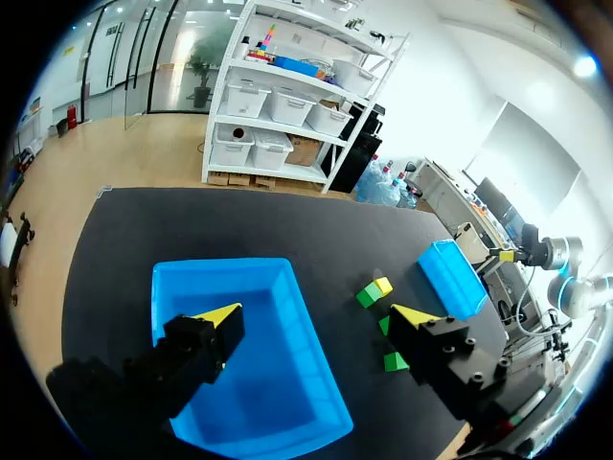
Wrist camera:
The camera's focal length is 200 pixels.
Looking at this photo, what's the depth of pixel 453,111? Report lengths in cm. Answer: ~198.2 cm
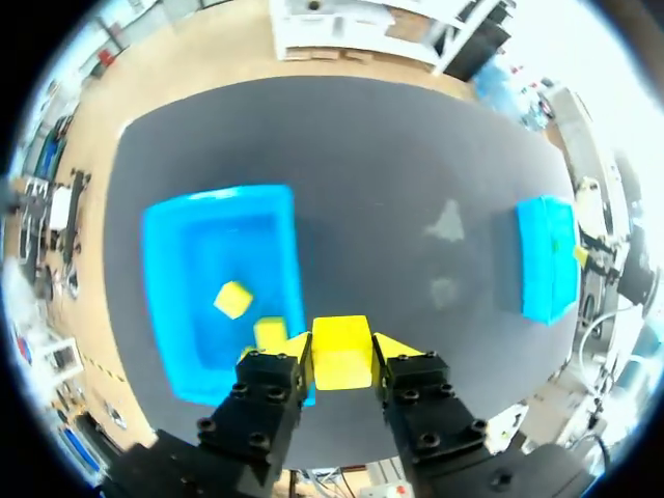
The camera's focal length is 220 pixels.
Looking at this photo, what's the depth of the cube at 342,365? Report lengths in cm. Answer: ~10.4 cm
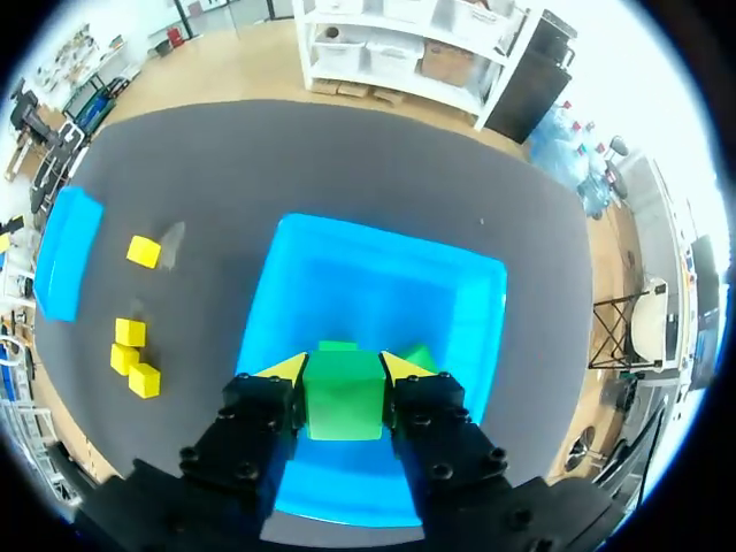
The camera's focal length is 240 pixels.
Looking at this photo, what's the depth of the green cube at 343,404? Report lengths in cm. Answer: ~8.7 cm
